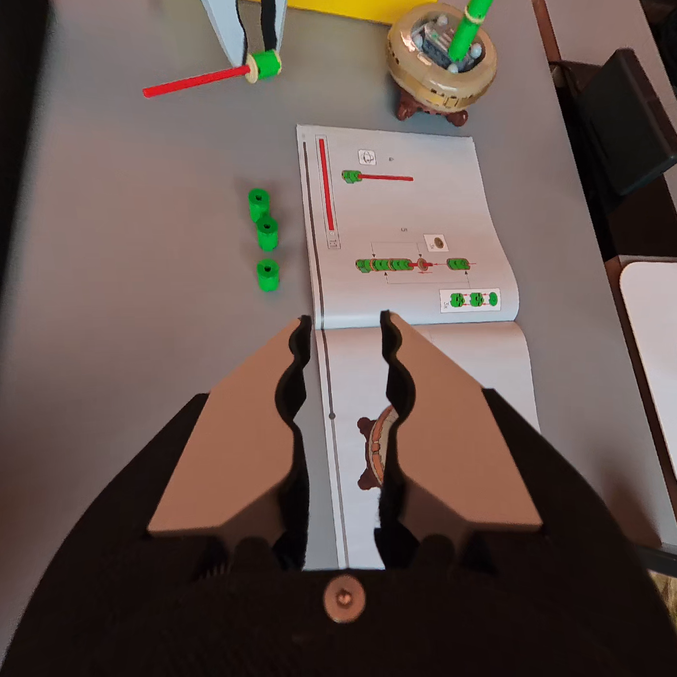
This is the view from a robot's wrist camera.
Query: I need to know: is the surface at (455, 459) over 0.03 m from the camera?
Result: yes
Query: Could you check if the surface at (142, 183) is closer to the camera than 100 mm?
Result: no
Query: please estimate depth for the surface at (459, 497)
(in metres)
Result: about 0.066 m
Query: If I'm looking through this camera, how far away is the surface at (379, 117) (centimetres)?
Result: about 35.1 cm
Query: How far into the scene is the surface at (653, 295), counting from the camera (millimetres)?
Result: about 339 mm
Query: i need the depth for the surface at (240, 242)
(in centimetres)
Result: about 28.9 cm
